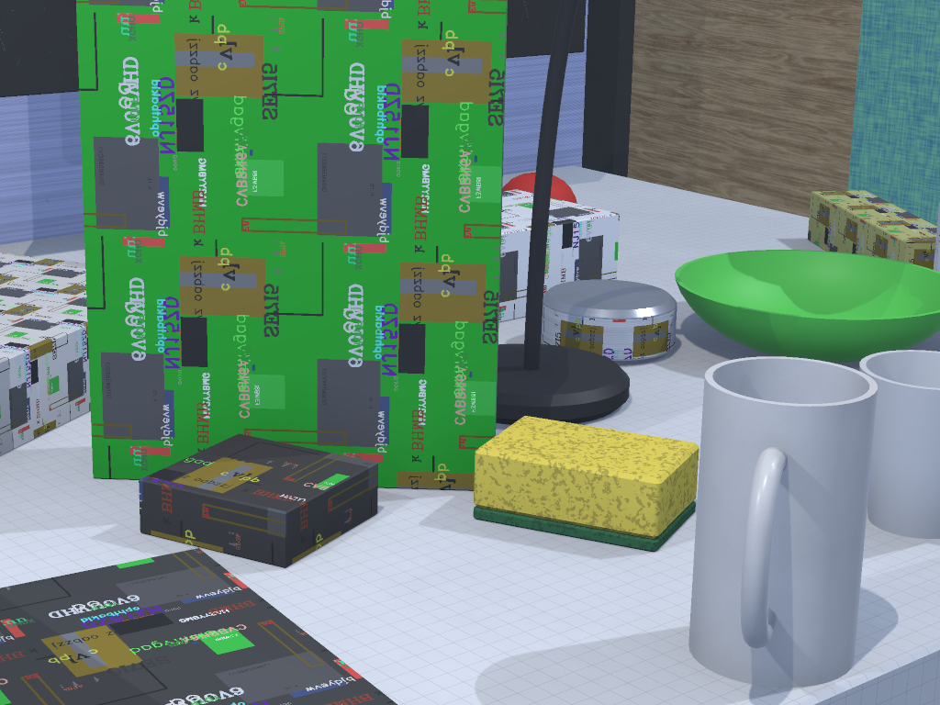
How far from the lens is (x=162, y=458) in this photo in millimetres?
927

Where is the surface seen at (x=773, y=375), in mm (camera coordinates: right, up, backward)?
(122, -9, -756)

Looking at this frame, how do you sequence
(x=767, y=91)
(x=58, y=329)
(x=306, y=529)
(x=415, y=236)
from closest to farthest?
1. (x=306, y=529)
2. (x=415, y=236)
3. (x=58, y=329)
4. (x=767, y=91)

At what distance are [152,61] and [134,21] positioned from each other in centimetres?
2.0

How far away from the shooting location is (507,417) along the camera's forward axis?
40.26 inches

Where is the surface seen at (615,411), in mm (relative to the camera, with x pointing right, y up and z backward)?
(82, -33, -1056)

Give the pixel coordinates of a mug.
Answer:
(791,497)

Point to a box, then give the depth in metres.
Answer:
(259,499), 0.833 metres

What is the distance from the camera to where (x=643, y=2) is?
15.123 feet

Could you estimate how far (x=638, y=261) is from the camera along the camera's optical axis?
1.414 m

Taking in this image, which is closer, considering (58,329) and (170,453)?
(170,453)

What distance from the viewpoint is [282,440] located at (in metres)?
0.922

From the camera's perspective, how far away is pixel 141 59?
872 millimetres

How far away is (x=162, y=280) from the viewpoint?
0.902 m

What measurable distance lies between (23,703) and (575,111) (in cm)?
120.2

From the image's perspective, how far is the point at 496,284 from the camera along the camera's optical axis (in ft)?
2.941

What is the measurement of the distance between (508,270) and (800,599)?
544 millimetres

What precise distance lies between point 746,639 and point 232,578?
215 millimetres

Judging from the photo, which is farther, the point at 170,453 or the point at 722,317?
the point at 722,317
